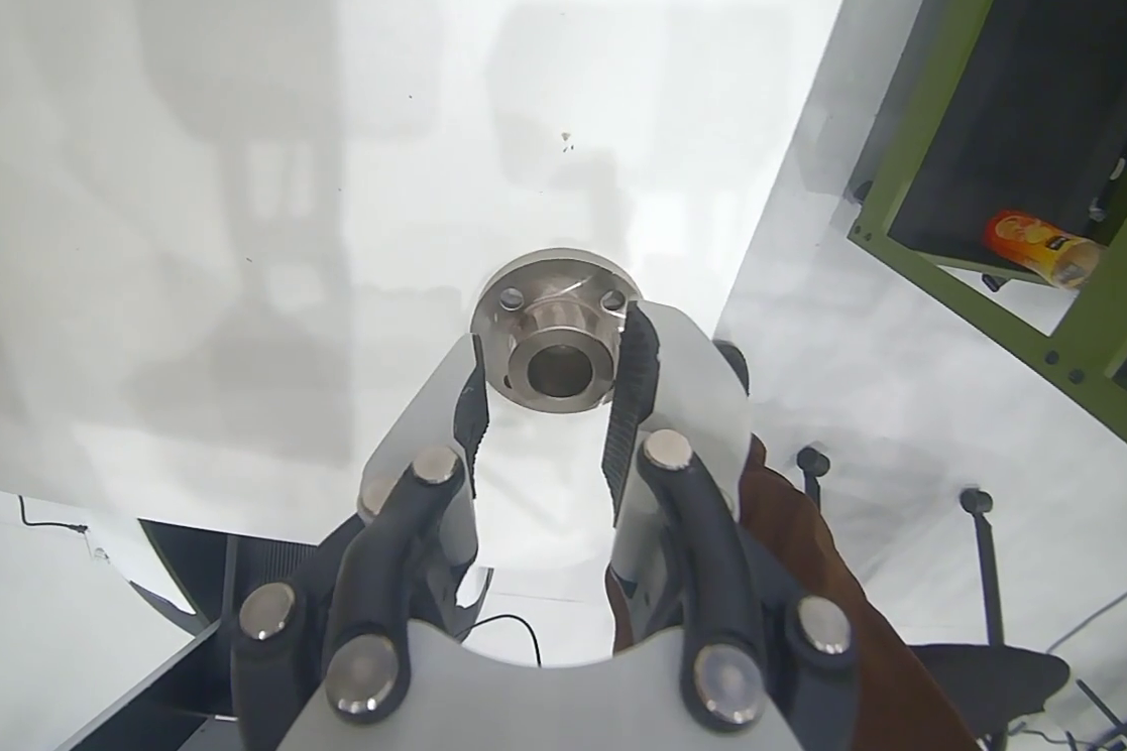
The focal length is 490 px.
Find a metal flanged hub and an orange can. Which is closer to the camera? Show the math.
Metal flanged hub: at (554, 341), depth ≈ 13.2 cm
Orange can: at (1037, 241), depth ≈ 58.4 cm
Compare the depths: 13.2 < 58.4
Closer: metal flanged hub
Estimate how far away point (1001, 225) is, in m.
0.622
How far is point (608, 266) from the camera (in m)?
0.140
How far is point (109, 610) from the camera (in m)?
1.250
